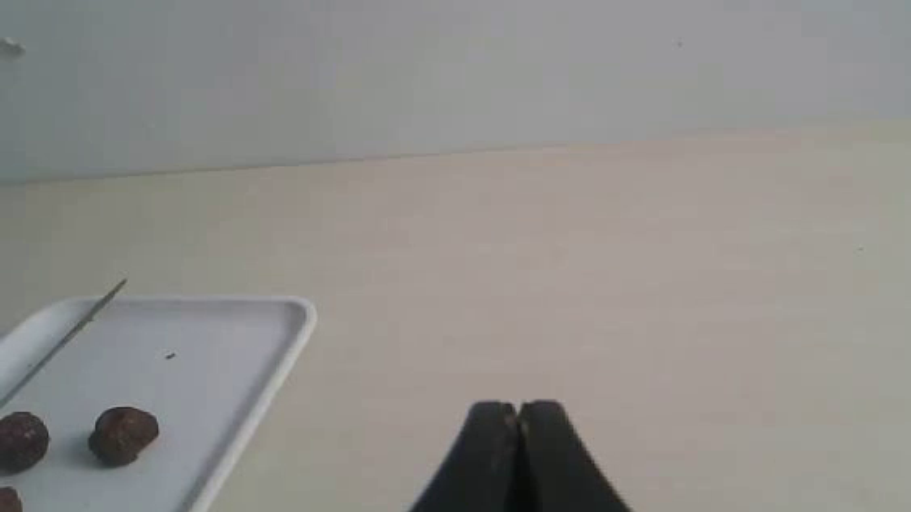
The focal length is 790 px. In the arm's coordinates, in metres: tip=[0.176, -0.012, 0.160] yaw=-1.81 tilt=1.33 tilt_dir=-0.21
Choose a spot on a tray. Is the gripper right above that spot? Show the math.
Tray: at (202, 362)
Spot straight below the gripper: below the picture
Offset right in the picture ≈ -0.203 m
Offset up in the picture ≈ 0.263 m
Picture right, in the arm's axes = (cos(yaw), sin(yaw)) = (cos(-1.81), sin(-1.81)) = (-0.237, -0.972)
Picture up, in the arm's axes = (-sin(yaw), cos(yaw)) = (0.972, -0.237)
Move = offset right * picture right + offset up * picture up = -0.203 * (-0.237, -0.972) + 0.263 * (0.972, -0.237) = (0.304, 0.135) m
New position = tip + move = (0.176, -0.012) + (0.304, 0.135) = (0.480, 0.123) m
Distance to move = sqrt(0.304^2 + 0.135^2) = 0.333 m
Lined up (within 0.02 m)? 0.333 >= 0.02, so no
